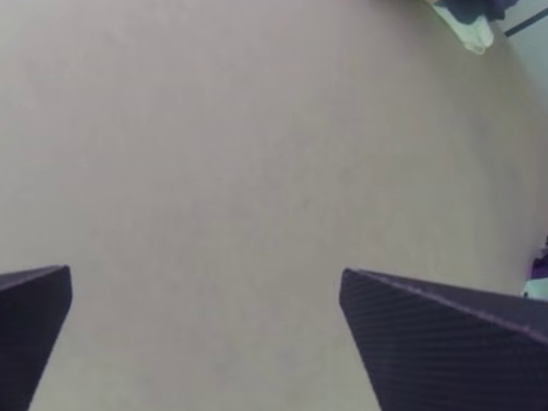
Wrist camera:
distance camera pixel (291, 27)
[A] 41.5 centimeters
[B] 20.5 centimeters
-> A
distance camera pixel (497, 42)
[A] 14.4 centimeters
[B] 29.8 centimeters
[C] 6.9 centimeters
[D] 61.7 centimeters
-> D
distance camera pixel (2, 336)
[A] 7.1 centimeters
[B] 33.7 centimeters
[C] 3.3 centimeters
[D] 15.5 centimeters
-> A
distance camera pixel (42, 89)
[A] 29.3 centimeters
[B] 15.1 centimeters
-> A
